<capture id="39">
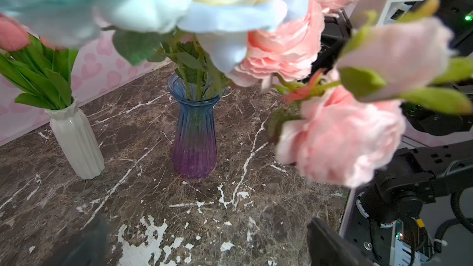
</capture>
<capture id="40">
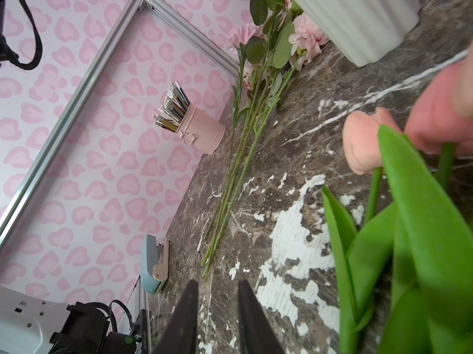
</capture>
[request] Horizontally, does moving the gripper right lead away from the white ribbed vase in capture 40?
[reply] no
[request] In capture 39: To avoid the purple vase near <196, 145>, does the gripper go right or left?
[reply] right
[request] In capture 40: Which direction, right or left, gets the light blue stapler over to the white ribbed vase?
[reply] right
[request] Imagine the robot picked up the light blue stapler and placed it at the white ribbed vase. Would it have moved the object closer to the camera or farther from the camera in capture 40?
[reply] closer
